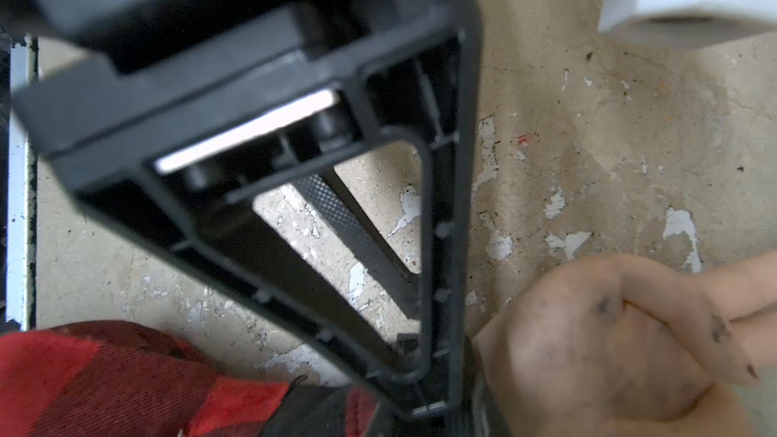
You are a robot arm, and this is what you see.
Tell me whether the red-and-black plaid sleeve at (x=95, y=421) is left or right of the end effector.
left

